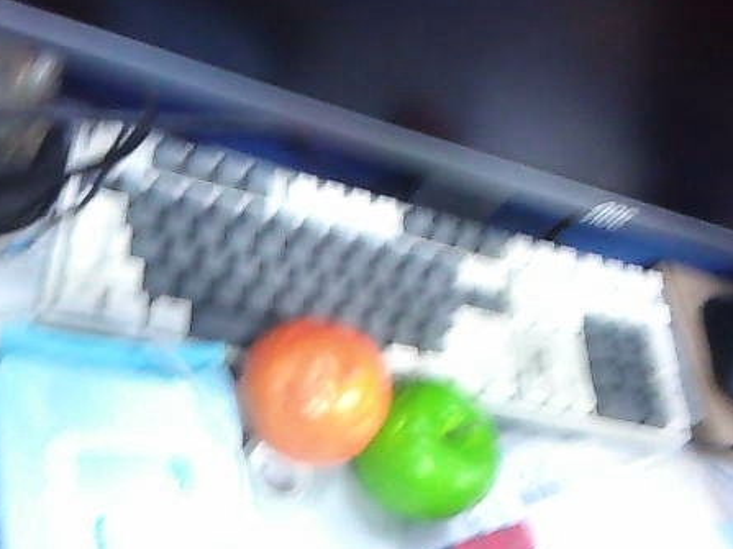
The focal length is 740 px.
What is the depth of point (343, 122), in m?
0.323
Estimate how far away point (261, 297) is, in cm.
43.0
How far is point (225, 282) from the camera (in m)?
0.426
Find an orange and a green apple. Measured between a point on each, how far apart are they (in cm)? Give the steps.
Orange: pixel (317, 381), depth ≈ 35.5 cm
Green apple: pixel (430, 462), depth ≈ 38.9 cm
Gap across the image ≈ 7.6 cm
Depth gap = 38.9 − 35.5 = 3.4 cm
Total distance = √(gap across the image² + depth gap²) = √(7.6² + 3.4²) = 8.3 cm
